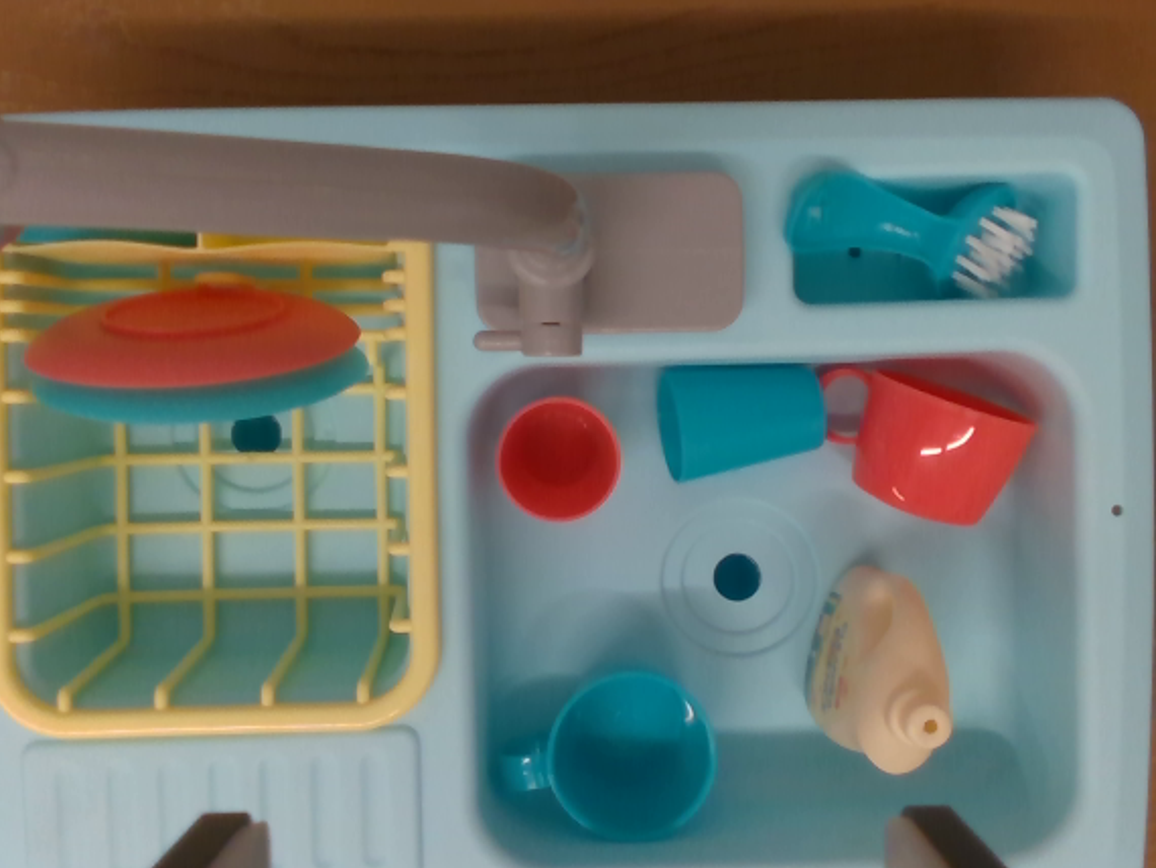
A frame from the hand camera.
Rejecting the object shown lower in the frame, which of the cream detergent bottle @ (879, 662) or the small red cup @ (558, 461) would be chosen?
the small red cup
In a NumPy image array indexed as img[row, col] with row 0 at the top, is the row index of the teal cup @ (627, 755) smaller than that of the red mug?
no
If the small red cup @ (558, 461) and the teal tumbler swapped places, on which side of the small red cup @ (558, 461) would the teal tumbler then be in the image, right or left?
left
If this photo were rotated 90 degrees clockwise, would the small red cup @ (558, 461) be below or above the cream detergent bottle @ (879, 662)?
above
